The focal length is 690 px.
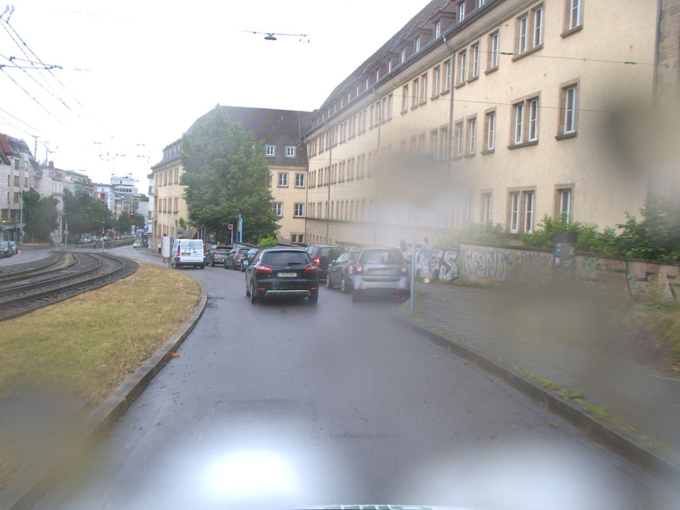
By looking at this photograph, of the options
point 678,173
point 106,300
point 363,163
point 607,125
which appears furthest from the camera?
point 363,163

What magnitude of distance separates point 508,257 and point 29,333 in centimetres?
1700

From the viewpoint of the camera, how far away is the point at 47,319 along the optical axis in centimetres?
1170

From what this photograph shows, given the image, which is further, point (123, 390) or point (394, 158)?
point (394, 158)

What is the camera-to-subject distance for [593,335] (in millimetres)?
9605

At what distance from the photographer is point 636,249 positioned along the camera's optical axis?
18.7m

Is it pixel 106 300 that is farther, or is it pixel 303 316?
pixel 106 300

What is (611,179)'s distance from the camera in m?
24.0

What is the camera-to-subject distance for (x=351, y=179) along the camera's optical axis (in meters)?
66.2

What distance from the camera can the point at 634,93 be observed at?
22743mm

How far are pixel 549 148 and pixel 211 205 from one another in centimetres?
4111

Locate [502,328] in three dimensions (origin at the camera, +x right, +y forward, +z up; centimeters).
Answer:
(266, 1122, -114)

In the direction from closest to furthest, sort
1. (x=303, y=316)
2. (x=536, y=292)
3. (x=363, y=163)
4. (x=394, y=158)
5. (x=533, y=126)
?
1. (x=536, y=292)
2. (x=303, y=316)
3. (x=533, y=126)
4. (x=394, y=158)
5. (x=363, y=163)

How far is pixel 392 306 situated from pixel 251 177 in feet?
170

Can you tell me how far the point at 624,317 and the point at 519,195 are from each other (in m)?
23.0

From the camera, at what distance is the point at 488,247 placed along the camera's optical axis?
80.4 ft

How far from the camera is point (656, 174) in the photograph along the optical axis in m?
21.6

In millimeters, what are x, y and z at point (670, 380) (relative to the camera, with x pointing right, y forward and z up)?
(3356, 6976, -1217)

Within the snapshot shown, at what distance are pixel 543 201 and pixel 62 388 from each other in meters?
25.0

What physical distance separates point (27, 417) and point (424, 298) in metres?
13.4

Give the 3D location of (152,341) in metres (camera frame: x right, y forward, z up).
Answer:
(-2.68, 9.80, -1.18)

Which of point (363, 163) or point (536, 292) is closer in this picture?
point (536, 292)

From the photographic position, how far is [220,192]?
211 feet
